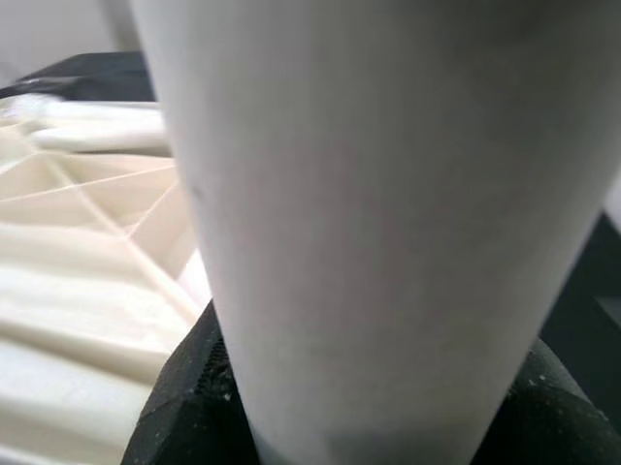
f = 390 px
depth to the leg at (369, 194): 7 cm
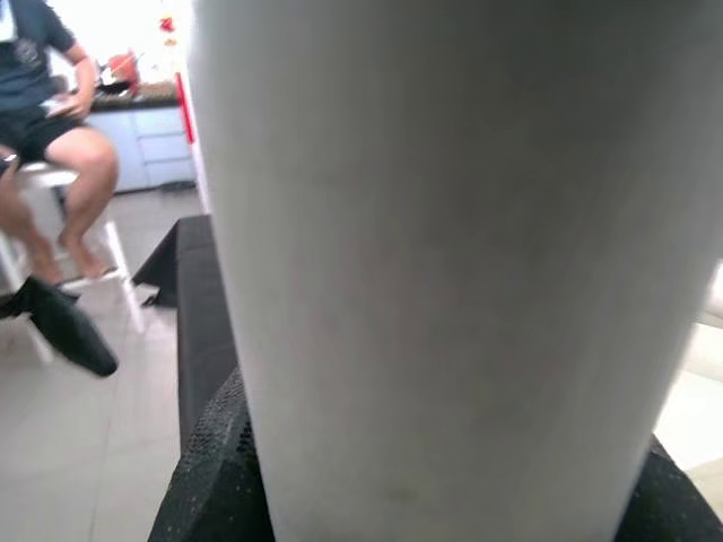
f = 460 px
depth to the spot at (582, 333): 5 cm
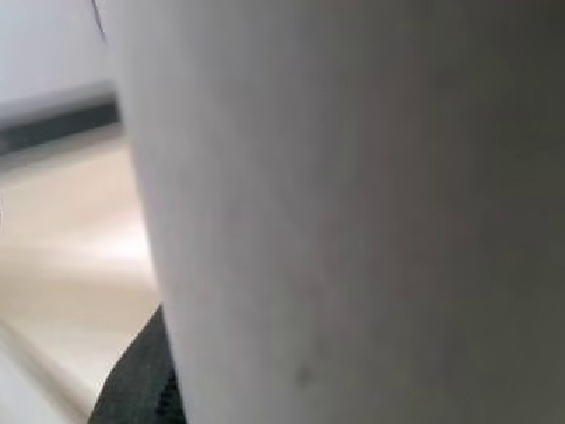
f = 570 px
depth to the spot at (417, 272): 6 cm
